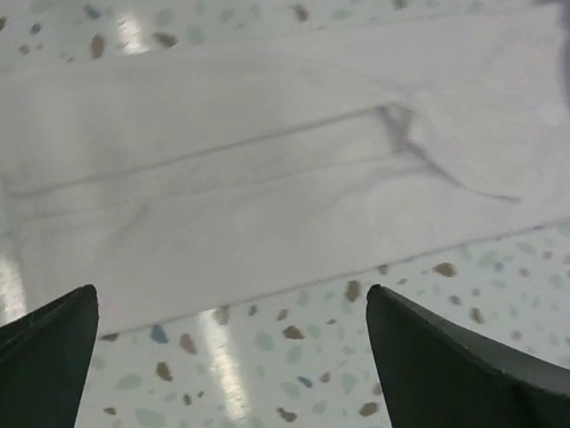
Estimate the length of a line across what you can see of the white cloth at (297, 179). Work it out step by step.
Physical size ≈ 22.8 cm
Edges: (267, 40), (320, 279)
Apparent size = sqrt((320 - 267)^2 + (279 - 40)^2) = 245 px
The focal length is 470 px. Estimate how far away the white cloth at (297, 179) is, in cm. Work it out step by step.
Depth = focal length * physical size / apparent size = 470 * 22.8 / 245 = 43.7 cm
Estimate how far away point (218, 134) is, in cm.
41.7
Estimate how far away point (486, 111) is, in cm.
47.7
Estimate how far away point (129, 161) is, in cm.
39.9
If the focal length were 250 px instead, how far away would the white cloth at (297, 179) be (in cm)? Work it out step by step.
Depth = focal length * physical size / apparent size = 250 * 22.8 / 245 = 23.3 cm
